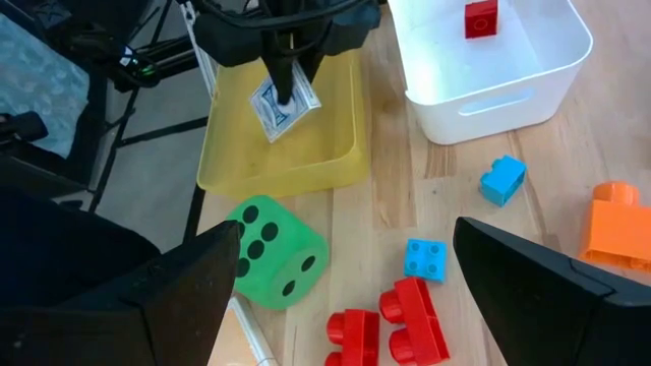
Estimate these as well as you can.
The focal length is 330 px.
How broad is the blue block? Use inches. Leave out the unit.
1.3

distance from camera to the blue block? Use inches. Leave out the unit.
11.1

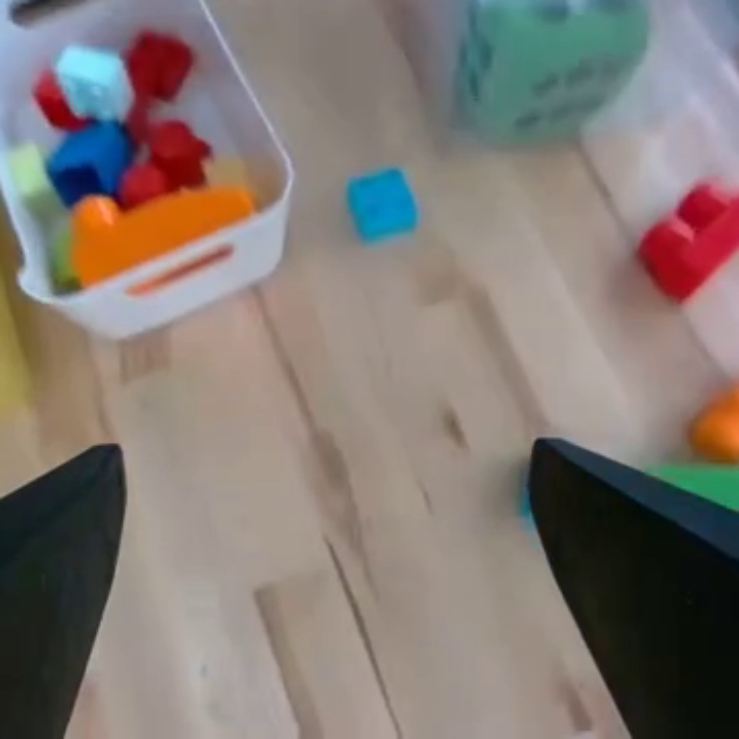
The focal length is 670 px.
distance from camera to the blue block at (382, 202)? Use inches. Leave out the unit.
14.7

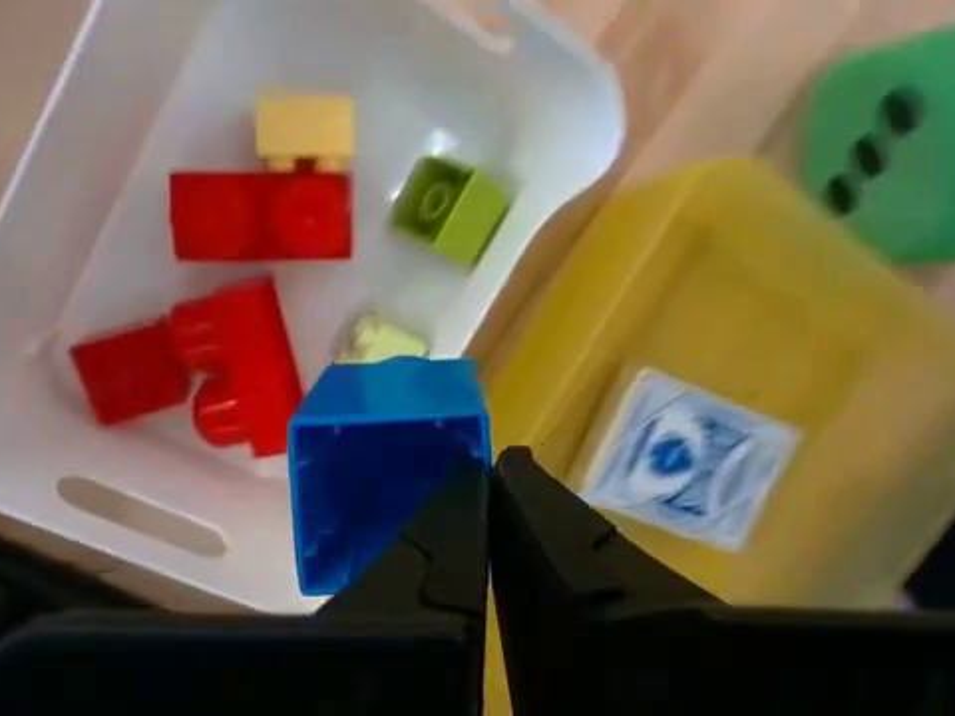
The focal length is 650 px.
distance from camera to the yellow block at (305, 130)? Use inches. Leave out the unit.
8.3

